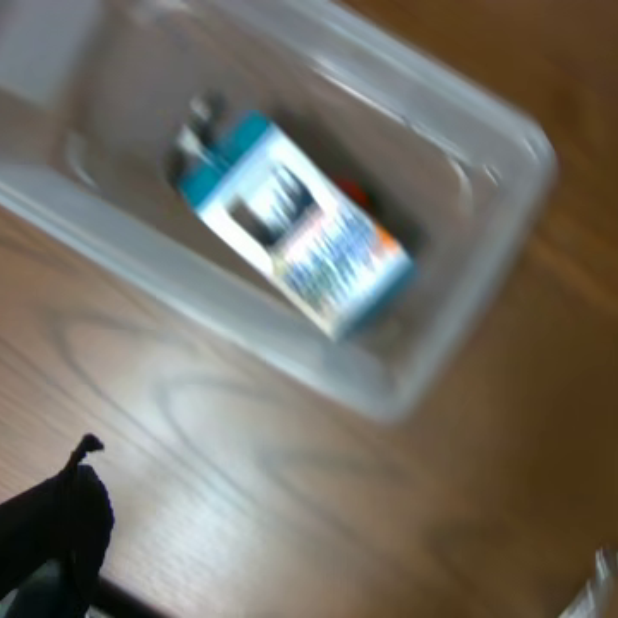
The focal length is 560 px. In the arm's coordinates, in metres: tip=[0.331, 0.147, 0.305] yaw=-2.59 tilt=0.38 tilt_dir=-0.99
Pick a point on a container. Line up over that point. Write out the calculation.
Container: at (69, 76)
Where the gripper would land: (376, 331)
Gap right in the picture ≈ -0.224 m
Gap up in the picture ≈ 0.184 m
Picture right, in the arm's axes = (cos(yaw), sin(yaw)) = (cos(-2.59), sin(-2.59)) = (-0.852, -0.524)
Picture up, in the arm's axes = (-sin(yaw), cos(yaw)) = (0.524, -0.852)
Move = gap right × picture right + gap up × picture up = -0.224 × (-0.852, -0.524) + 0.184 × (0.524, -0.852) = (0.287, -0.039) m
New position = tip + move = (0.331, 0.147) + (0.287, -0.039) = (0.618, 0.108) m
Distance to move = √(0.287² + (-0.039)²) = 0.290 m
Already lined up (within 0.02 m)? 0.290 ≥ 0.02, so no
